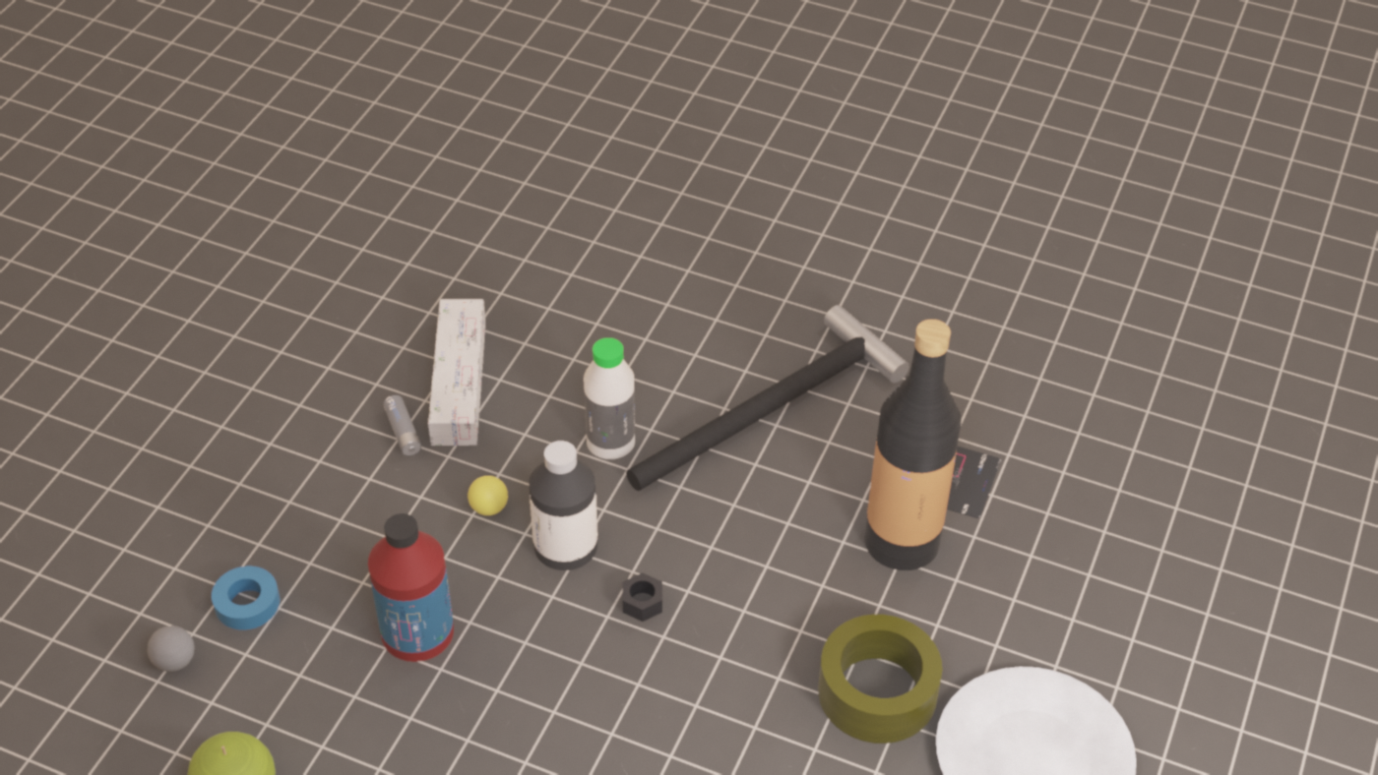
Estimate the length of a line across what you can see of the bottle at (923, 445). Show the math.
True size ≈ 7.4 cm
Opposite edges: (877, 439), (956, 450)
Apparent size = √((956 − 877)² + (450 − 439)²) = 80 px
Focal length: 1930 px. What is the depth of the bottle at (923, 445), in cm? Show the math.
Distance from the camera = focal length × true size ÷ apparent size = 1930 × 7.4 ÷ 80 = 178.5 cm
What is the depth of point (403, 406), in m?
2.024
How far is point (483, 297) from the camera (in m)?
2.162
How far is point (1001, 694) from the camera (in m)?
1.798
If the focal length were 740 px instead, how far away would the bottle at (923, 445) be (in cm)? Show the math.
Distance from the camera = focal length × true size ÷ apparent size = 740 × 7.4 ÷ 80 = 68.5 cm
